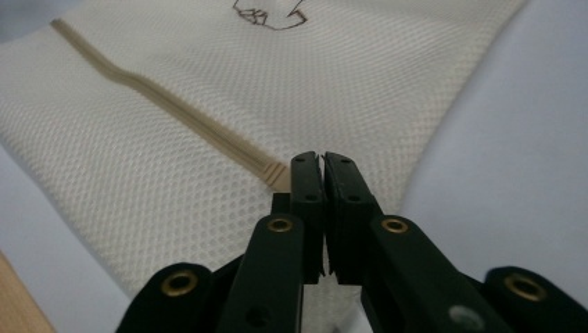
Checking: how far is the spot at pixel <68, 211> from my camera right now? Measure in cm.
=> 13.4 centimeters
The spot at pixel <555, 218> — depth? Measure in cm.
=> 12.5 centimeters
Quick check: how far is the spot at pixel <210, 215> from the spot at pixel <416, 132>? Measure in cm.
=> 10.3 centimeters
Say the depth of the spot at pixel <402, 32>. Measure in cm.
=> 19.0 centimeters
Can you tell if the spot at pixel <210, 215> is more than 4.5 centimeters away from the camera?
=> Yes
